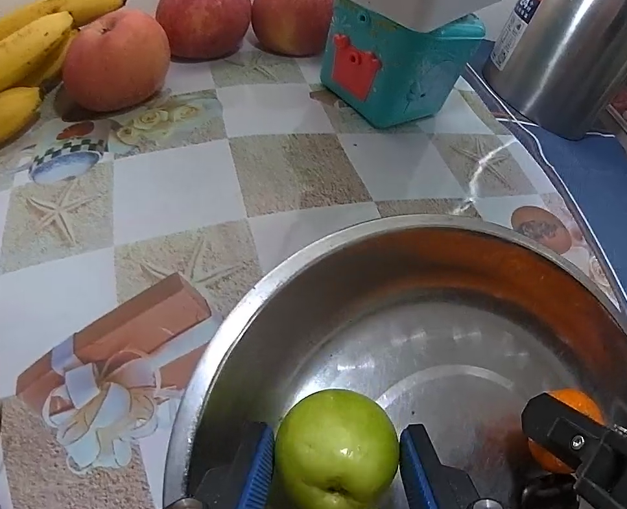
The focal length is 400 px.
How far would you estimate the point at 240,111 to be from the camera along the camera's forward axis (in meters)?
0.24

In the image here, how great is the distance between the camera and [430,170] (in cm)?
24.1

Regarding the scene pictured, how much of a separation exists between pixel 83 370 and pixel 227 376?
70 mm

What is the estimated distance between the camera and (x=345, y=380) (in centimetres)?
15.7

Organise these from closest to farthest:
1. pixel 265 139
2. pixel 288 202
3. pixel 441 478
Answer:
pixel 441 478, pixel 288 202, pixel 265 139

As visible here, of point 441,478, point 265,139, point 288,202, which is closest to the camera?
point 441,478

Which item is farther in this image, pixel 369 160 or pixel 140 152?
pixel 369 160

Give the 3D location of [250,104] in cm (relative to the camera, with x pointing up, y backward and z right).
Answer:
(10.0, -24.9, -4.1)

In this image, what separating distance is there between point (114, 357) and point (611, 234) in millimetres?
342

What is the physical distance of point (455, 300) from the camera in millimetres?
183

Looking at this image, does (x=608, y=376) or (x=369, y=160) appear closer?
(x=608, y=376)

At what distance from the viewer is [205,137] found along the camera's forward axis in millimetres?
224

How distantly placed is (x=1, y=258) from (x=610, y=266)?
38.3cm

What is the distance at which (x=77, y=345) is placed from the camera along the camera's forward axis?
0.480 ft

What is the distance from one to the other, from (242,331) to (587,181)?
0.32 m

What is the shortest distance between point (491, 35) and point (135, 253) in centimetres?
48.3

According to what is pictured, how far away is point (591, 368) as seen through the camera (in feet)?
0.55

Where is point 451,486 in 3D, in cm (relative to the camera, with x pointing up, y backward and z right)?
(-5.2, -7.6, 3.2)

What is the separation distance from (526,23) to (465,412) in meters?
0.33

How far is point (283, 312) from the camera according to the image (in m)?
0.14

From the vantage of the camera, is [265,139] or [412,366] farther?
[265,139]

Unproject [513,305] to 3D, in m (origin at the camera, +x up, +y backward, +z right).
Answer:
(-0.023, -0.184, 0.102)

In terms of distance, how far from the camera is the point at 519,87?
0.32 meters
